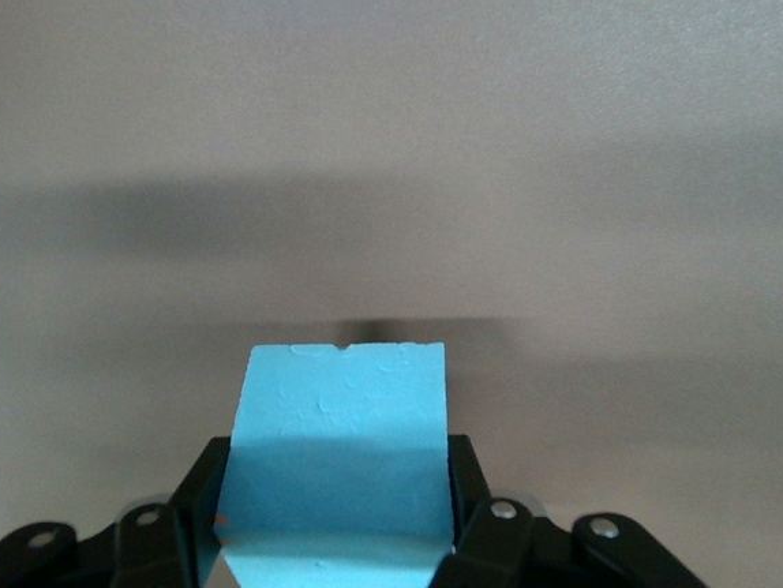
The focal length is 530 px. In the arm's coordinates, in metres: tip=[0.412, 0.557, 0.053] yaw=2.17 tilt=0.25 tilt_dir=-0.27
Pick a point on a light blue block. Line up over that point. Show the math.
Light blue block: pixel (341, 452)
Going straight down, the gripper lands at: (341, 454)
Gap right in the image: about 0.006 m
Gap up in the image: about 0.015 m
Image right, in the arm's axes = (cos(yaw), sin(yaw)) = (cos(2.17), sin(2.17)) = (-0.564, 0.826)
Image up, in the arm's axes = (-sin(yaw), cos(yaw)) = (-0.826, -0.564)
Move = gap right * image right + gap up * image up = 0.006 * (-0.564, 0.826) + 0.015 * (-0.826, -0.564) = (-0.016, -0.004) m
Goal = tip + move = (0.412, 0.557) + (-0.016, -0.004) = (0.396, 0.553) m
Distance to move = sqrt((-0.016)^2 + (-0.004)^2) = 0.016 m
Already lined up (within 0.02 m)? 0.016 < 0.02, so yes
